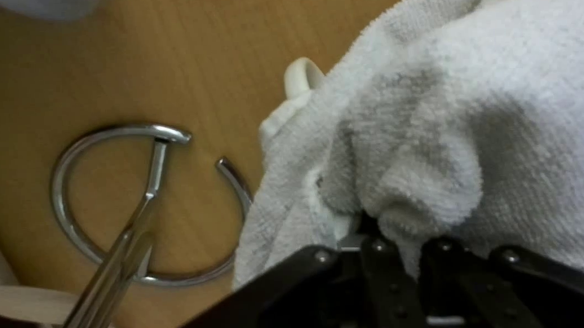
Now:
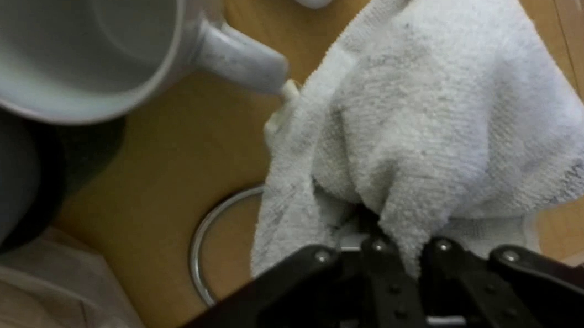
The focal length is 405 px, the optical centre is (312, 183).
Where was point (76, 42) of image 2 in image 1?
out of view
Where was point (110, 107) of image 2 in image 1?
out of view
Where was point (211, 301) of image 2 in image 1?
[79, 240]
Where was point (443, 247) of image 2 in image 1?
on the gripper
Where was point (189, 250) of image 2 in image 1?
[52, 182]
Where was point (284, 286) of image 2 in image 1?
on the gripper
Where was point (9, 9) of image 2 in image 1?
out of view
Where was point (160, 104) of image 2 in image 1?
hidden
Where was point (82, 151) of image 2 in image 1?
out of view
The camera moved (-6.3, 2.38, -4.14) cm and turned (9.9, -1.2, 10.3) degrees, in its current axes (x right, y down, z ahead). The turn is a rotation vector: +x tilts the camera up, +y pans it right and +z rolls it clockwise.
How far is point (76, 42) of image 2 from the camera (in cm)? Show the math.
Match in image 1: out of view, so can't triangulate
Depth by eye ≈ 20.7 cm
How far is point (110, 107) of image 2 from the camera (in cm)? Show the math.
Match in image 1: out of view, so can't triangulate
Depth by eye ≈ 14.3 cm
